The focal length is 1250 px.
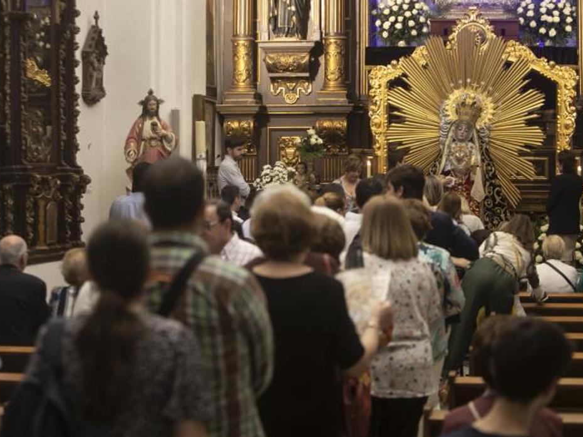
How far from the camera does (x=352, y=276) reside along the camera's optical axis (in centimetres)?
479

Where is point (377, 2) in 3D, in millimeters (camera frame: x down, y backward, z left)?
(-3398, -19695, -1361)

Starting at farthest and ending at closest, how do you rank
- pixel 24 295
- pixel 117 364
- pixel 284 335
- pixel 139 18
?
pixel 139 18 > pixel 24 295 > pixel 284 335 > pixel 117 364

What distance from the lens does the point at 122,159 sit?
15.3 m

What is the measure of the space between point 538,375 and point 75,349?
1.22 metres

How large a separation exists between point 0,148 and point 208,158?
5776 mm

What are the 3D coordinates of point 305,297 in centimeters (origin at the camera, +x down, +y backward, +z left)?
(26, -415, -5)

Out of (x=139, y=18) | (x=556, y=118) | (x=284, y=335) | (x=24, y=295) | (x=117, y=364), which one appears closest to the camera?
(x=117, y=364)

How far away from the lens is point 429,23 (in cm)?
1942

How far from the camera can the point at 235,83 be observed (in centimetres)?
1904

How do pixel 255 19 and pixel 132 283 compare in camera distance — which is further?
pixel 255 19

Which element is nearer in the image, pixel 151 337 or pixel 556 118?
pixel 151 337

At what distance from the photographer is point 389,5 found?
63.1ft

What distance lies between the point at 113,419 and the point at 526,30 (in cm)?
1715

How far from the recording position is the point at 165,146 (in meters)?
14.3

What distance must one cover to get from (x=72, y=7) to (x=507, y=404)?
11140 millimetres

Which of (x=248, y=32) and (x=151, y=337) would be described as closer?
(x=151, y=337)

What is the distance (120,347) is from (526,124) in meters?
16.1

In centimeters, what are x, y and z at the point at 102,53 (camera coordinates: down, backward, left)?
(-193, -1462, 221)

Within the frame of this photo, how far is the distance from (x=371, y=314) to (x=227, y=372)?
1.36 meters

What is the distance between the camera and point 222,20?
19.3m

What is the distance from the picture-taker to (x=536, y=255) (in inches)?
558

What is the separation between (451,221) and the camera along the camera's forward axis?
788 centimetres
